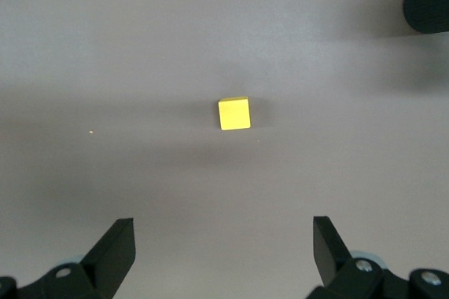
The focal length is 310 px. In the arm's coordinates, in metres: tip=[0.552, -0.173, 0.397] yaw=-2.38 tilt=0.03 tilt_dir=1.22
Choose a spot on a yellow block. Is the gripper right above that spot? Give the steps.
Yellow block: at (234, 108)
Where the gripper would land: (241, 120)
Error right in the picture ≈ -0.012 m
Error up in the picture ≈ 0.020 m
Picture right, in the arm's axes = (cos(yaw), sin(yaw)) = (cos(-2.38), sin(-2.38)) = (-0.724, -0.690)
Picture up, in the arm's axes = (-sin(yaw), cos(yaw)) = (0.690, -0.724)
Move = error right × picture right + error up × picture up = -0.012 × (-0.724, -0.690) + 0.020 × (0.690, -0.724) = (0.022, -0.006) m
Goal = tip + move = (0.552, -0.173) + (0.022, -0.006) = (0.574, -0.179) m
Distance to move = √(0.022² + (-0.006)²) = 0.023 m
Lined up (within 0.02 m)? 0.023 ≥ 0.02, so no
